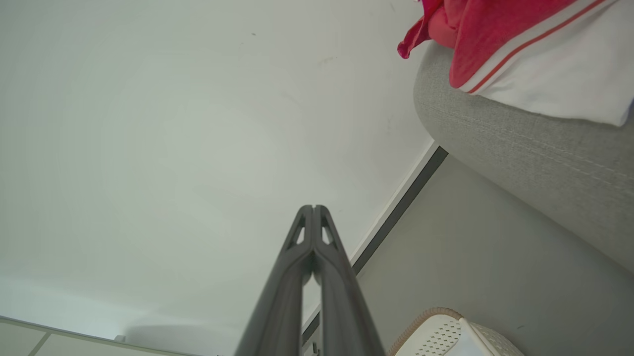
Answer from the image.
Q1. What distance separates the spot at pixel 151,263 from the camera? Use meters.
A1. 0.781 meters

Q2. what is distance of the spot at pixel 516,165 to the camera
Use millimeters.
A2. 215 millimeters

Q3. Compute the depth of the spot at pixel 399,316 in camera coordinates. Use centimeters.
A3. 67.6 centimeters

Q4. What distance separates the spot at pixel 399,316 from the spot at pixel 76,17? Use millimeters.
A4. 1041 millimeters

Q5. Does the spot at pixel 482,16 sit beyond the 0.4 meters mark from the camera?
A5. No

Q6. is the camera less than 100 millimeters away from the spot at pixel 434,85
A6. No

